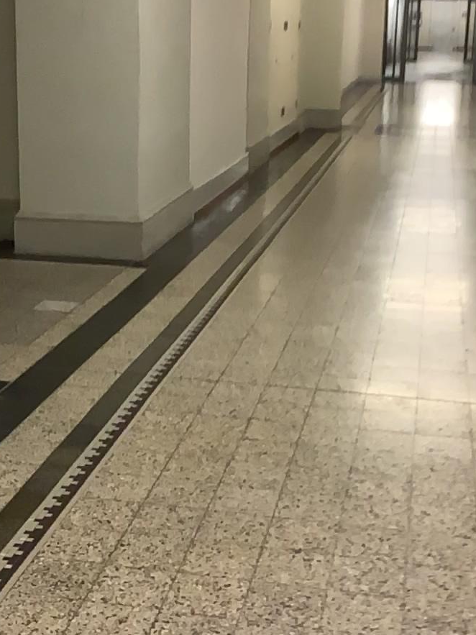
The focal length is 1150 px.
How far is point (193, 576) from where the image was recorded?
3099 millimetres

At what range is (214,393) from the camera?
4.52 meters

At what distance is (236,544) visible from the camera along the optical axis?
10.8 ft

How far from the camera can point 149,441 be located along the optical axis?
4.02 meters

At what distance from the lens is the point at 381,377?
15.5 ft

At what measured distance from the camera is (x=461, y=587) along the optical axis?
3.07 m
